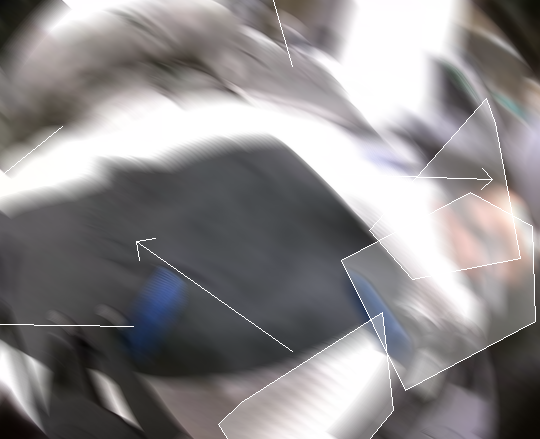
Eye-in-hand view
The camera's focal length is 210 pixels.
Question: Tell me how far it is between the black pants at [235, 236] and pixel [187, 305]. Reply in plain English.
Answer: Estimated: 8 cm.

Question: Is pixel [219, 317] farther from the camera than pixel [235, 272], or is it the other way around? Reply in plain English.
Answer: Pixel [235, 272], it's more distant.

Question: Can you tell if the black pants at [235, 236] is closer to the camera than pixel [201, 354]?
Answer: nope

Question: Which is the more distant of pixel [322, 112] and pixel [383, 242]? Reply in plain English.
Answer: I'd go with pixel [322, 112].

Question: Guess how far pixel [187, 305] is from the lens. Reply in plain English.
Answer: About 16 cm.

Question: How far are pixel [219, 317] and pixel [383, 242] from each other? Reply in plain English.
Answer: Close to 25 cm.

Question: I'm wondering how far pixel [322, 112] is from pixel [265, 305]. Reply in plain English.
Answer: The distance is about 61 cm.

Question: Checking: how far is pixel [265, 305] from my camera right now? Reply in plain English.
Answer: The depth is 17 cm.

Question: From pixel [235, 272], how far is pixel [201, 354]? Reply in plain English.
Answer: Best guess: 8 cm.

